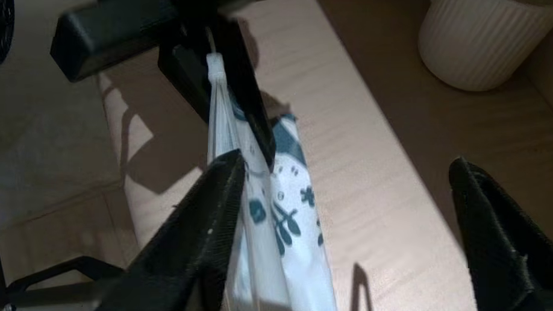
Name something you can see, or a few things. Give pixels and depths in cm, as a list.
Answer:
- mug (488,20): 26.5 cm

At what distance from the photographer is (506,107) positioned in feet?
1.06

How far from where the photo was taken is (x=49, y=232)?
1054 millimetres

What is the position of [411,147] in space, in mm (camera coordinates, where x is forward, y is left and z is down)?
(303, -109, -7)

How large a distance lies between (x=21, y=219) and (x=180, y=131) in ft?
3.21

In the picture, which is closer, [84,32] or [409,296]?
[84,32]

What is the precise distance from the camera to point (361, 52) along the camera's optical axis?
1.147 feet

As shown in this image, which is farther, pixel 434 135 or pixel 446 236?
pixel 434 135

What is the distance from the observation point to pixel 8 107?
123.7 centimetres

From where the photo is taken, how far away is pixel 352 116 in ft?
1.04

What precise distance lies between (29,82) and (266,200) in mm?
1341

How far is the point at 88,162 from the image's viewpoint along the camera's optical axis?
115.6cm

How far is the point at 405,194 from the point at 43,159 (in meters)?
1.15

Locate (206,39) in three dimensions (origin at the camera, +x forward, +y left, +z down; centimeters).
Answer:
(18.7, 3.1, -5.3)

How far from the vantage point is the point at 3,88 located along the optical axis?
1269mm

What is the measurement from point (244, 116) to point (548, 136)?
0.894 ft

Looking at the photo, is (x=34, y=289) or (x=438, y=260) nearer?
(x=438, y=260)

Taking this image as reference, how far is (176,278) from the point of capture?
75mm
